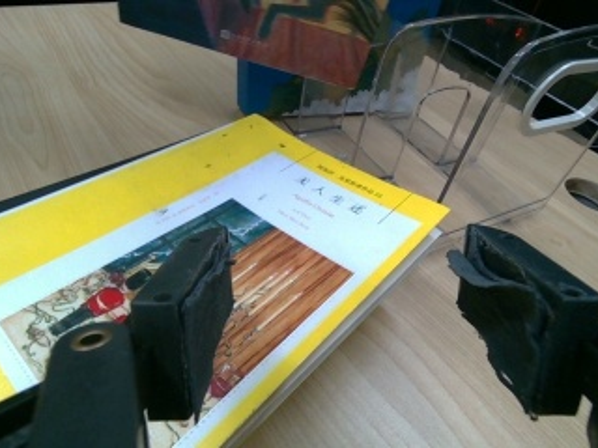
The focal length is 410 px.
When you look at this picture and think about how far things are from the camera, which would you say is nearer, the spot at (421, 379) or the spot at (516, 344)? The spot at (516, 344), it seems.
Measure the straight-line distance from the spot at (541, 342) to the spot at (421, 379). Roughly 15.4 centimeters in a straight line.
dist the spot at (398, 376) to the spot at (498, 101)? That's roughly 15.0 centimeters.
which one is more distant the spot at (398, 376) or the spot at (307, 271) It's the spot at (398, 376).
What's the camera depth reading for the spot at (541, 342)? Depth: 7.0 centimeters.
